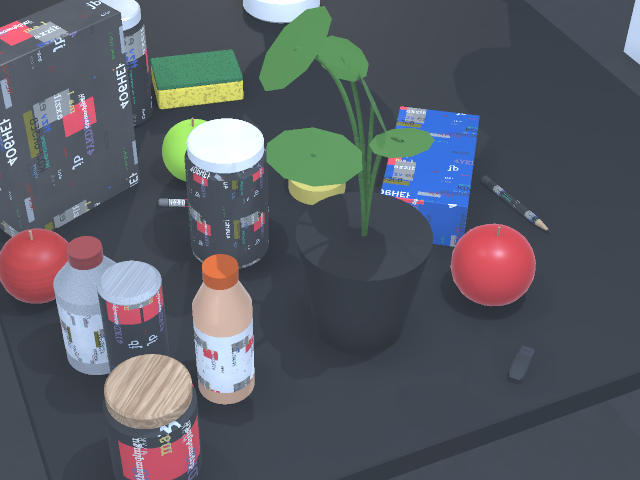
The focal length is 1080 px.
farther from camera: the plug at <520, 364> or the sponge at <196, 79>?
sponge

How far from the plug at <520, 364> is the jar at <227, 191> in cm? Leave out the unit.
31.8

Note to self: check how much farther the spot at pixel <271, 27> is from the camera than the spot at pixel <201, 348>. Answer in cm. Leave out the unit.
54.5

